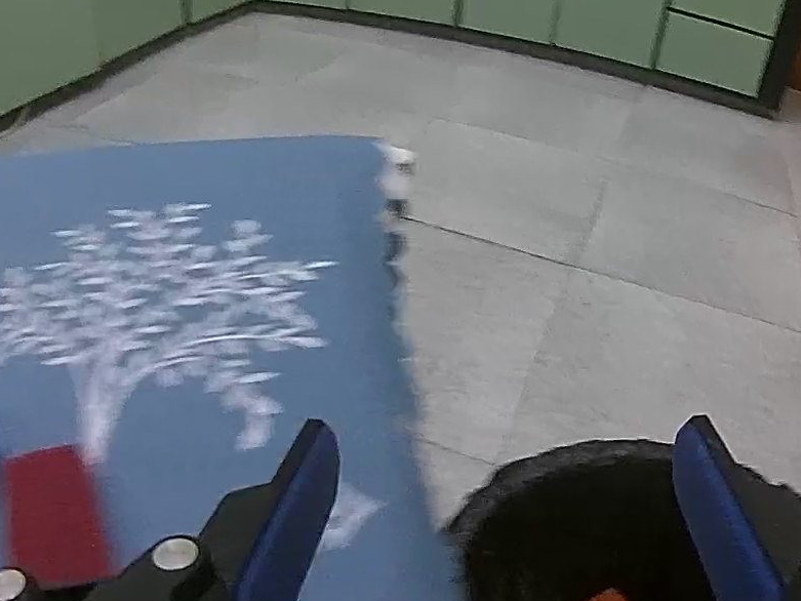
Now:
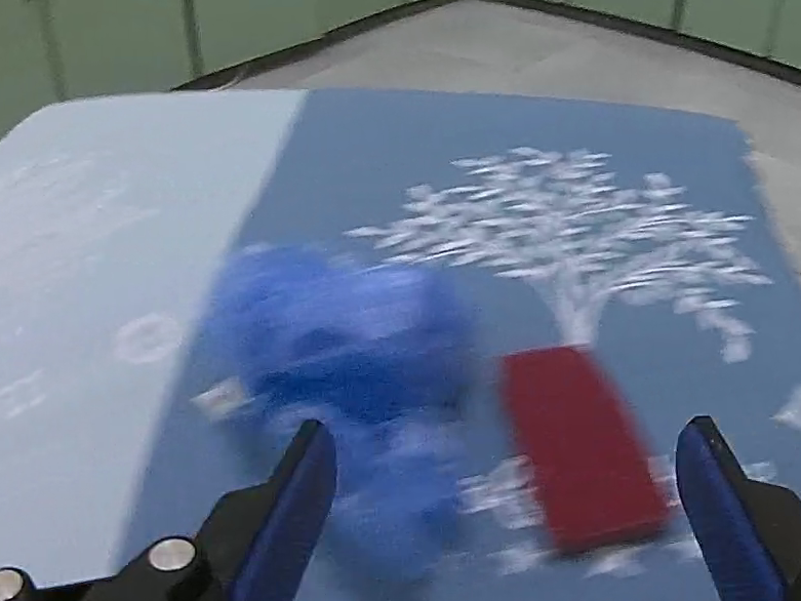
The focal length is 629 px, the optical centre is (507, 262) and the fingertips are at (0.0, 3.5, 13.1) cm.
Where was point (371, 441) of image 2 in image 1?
out of view
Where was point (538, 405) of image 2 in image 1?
[27, 510]
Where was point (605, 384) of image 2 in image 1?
[93, 486]
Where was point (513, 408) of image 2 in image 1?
[14, 512]
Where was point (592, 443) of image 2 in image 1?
[62, 551]
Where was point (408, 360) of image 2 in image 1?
out of view
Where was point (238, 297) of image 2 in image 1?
out of view
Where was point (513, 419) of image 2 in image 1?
[13, 524]
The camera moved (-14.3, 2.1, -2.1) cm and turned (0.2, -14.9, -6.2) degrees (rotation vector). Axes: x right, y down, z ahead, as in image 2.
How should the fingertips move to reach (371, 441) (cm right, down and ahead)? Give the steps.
Match in image 1: out of view, so can't triangulate
Depth ≈ 17.2 cm
Right of the camera ≈ -3.9 cm
Down from the camera ≈ 5.1 cm
Offset = (right, down, depth) − fingertips = (-3.9, 5.1, 17.2) − (0.0, 3.5, 13.1) = (-3.9, 1.6, 4.1) cm
Would closing now pinch that exact spot? no
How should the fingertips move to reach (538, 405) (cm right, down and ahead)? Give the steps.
Match in image 1: (27, 510)
Lens distortion: too large to triangulate
Depth ≈ 22.1 cm
Right of the camera = (x − centre x) × depth ÷ focal length = (538 − 507) × 22.1 ÷ 629 = 1.1 cm
Down from the camera = (y − centre y) × depth ÷ focal length = (405 − 262) × 22.1 ÷ 629 = 5.0 cm
Offset = (right, down, depth) − fingertips = (1.1, 5.0, 22.1) − (0.0, 3.5, 13.1) = (1.1, 1.5, 9.0) cm
Would closing now pinch that exact spot? no
